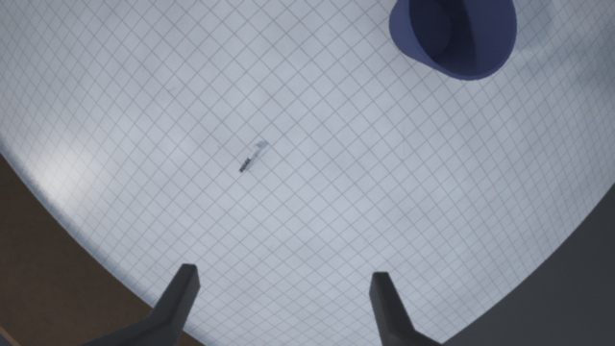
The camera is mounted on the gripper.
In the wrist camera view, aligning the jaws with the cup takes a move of 0.136 m right and 0.104 m up.
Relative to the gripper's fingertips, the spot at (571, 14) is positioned 0.298 m right, 0.157 m up and 0.186 m forward.
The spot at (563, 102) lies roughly 0.349 m from the fingertips.
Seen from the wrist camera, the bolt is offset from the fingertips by 0.039 m left.
